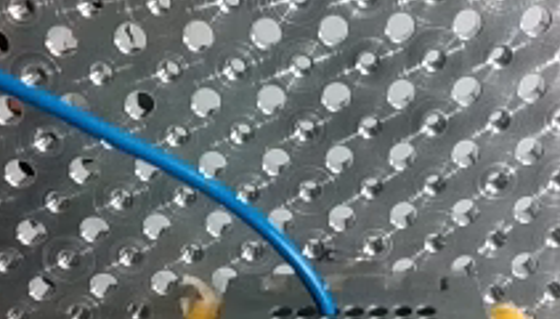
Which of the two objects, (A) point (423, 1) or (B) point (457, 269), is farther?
(B) point (457, 269)

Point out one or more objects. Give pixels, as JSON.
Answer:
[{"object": "blue cable", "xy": [46, 107]}]

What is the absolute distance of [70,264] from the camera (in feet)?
0.878

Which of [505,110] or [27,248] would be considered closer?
[505,110]

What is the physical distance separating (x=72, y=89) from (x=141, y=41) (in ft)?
0.086

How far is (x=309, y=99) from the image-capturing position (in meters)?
0.246

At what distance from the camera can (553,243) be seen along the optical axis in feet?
0.845

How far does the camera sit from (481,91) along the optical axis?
0.796 ft

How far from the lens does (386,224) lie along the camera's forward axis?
257 millimetres

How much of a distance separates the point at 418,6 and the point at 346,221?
0.072 m

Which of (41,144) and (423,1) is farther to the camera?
(41,144)

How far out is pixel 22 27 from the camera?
0.245 meters

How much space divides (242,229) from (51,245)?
6.2cm

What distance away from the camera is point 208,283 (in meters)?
0.267

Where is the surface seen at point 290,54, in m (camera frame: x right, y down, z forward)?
(0.003, -0.031, 0.243)

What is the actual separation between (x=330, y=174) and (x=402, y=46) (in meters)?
0.046

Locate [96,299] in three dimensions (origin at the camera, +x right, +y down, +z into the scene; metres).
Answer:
(-0.061, 0.047, 0.270)

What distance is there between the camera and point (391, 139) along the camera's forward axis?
9.79 inches
